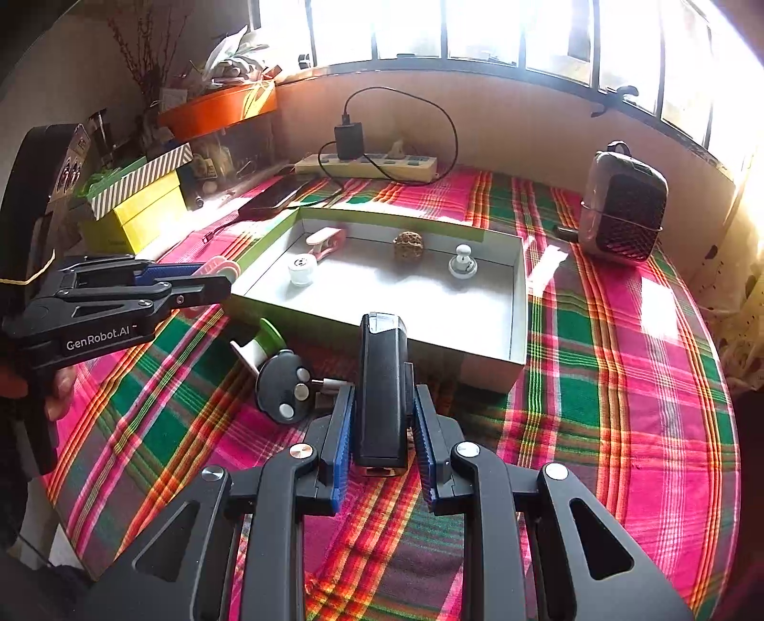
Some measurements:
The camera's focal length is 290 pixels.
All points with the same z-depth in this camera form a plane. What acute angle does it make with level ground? 45 degrees
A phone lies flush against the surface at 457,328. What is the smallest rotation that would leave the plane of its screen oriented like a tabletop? 0 degrees
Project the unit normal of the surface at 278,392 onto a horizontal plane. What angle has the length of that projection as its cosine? 42 degrees
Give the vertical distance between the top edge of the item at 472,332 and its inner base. 1.4 inches
